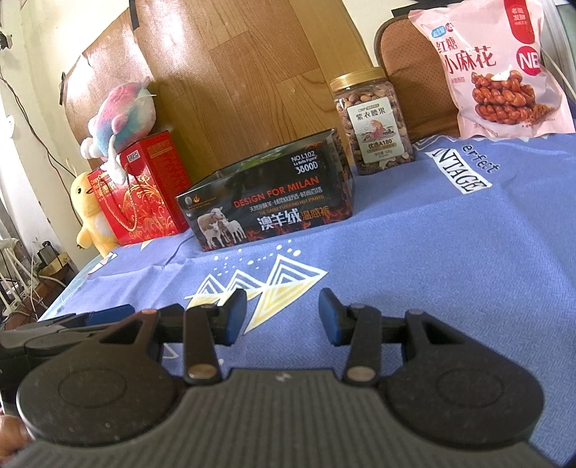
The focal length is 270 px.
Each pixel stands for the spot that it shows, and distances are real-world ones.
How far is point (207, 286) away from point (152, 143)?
12.91 inches

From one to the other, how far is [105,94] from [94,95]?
48mm

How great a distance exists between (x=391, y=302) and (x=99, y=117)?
53.8 centimetres

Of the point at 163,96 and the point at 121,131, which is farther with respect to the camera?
the point at 163,96

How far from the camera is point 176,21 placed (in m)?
0.377

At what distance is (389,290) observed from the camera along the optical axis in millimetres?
162

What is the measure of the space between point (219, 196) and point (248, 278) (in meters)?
0.106

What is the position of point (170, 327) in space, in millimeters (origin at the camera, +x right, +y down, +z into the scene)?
(-40, 34, 86)

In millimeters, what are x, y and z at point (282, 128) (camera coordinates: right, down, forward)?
(-2, -196, 474)

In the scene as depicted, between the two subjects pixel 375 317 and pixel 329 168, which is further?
pixel 329 168

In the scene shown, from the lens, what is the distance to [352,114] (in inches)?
13.50

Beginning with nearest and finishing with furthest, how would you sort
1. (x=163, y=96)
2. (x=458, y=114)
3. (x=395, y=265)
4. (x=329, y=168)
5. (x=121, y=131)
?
1. (x=395, y=265)
2. (x=329, y=168)
3. (x=458, y=114)
4. (x=121, y=131)
5. (x=163, y=96)

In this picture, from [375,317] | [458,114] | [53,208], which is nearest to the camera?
[375,317]

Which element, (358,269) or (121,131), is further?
(121,131)

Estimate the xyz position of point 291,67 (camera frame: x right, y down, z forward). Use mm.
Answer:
(14, -291, 405)

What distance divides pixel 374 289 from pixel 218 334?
11.6cm

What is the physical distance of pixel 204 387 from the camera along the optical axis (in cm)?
5.2

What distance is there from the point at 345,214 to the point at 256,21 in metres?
0.382

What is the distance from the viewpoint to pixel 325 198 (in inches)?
10.48

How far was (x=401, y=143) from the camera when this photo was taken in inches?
13.44

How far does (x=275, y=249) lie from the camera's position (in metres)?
0.268

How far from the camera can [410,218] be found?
0.705 feet

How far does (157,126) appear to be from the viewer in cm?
51.8
